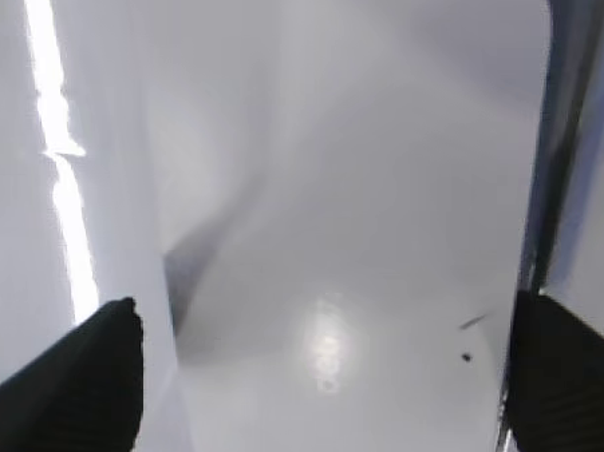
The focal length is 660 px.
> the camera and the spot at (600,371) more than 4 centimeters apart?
yes
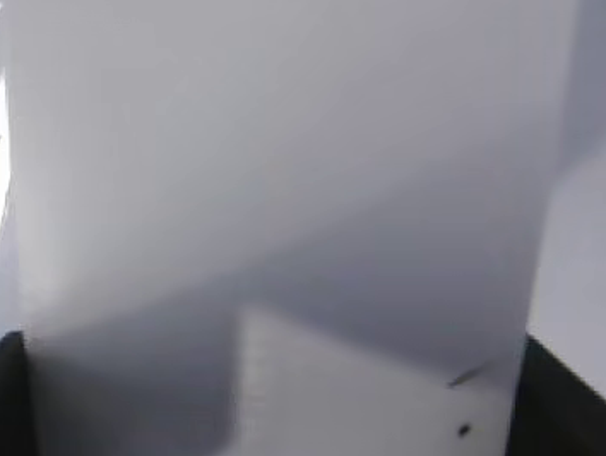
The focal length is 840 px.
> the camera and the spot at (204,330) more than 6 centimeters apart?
yes
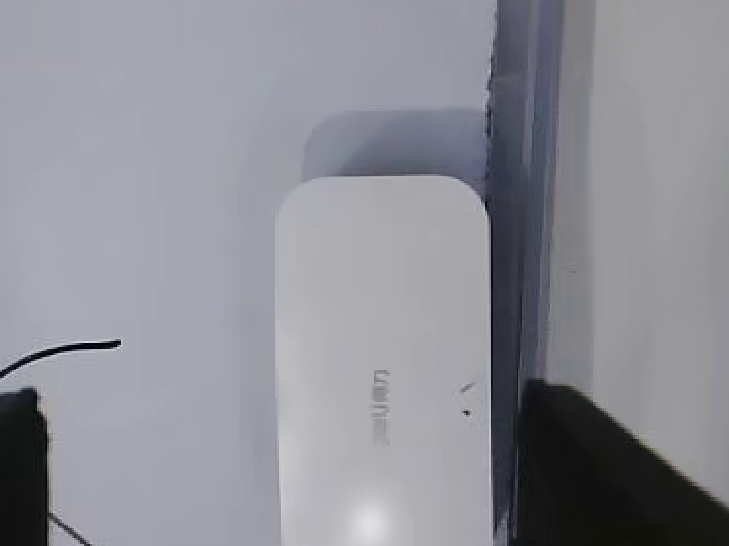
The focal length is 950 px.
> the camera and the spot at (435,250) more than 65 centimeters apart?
no
